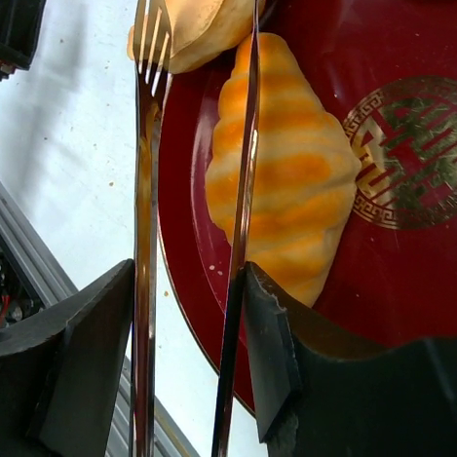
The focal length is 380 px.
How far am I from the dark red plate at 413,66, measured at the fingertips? 13.9 centimetres.
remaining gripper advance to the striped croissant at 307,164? 4.4 centimetres.
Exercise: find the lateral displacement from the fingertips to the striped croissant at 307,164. Right by 5.0 centimetres.
